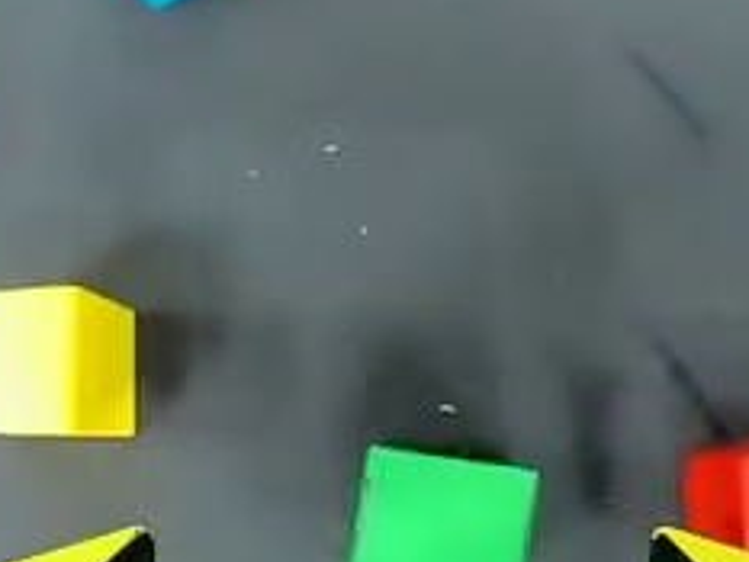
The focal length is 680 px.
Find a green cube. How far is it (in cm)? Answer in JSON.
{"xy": [445, 525], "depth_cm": 11.3}
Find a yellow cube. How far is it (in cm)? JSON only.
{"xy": [53, 348], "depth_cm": 12.1}
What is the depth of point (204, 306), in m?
0.153
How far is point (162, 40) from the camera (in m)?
0.169
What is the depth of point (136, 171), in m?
0.161
